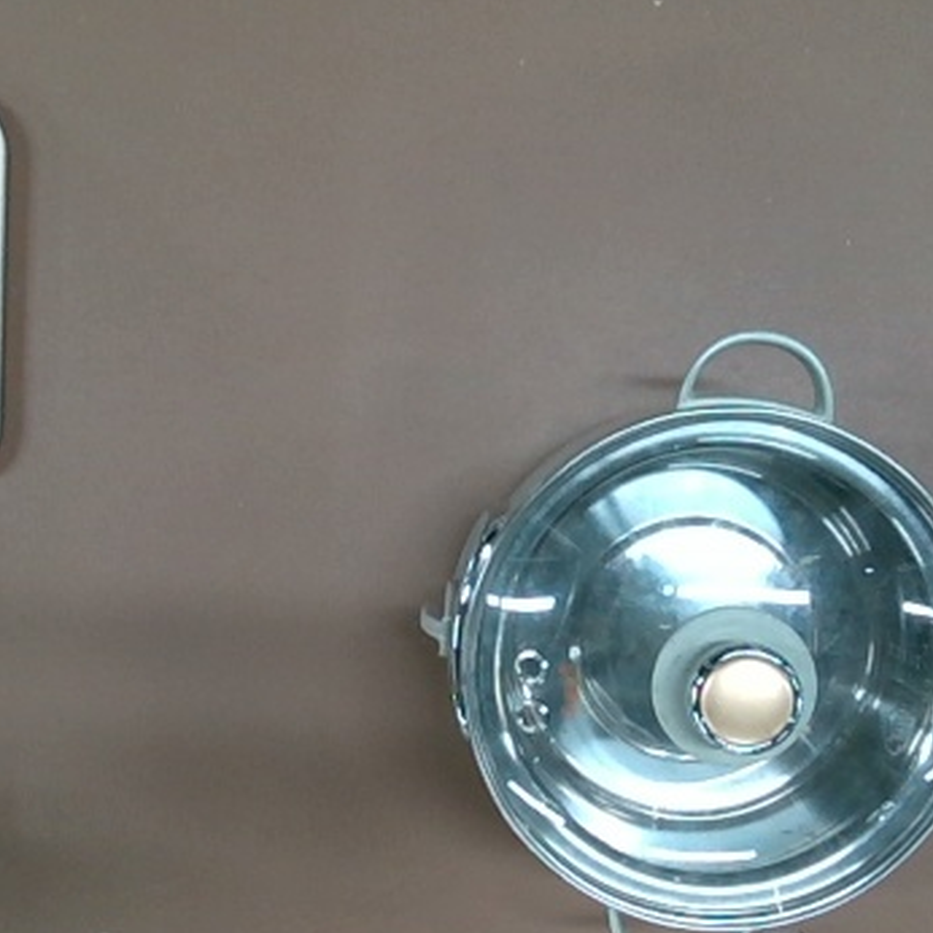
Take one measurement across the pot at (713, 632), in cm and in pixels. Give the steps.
Real size ~ 24.0 cm
Edges: (571, 455), (878, 878)
Size in the image = sqrt((878 - 571)**2 + (878 - 455)**2) = 523 px
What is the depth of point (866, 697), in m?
0.54
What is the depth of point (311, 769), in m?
0.62
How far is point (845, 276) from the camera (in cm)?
58.4
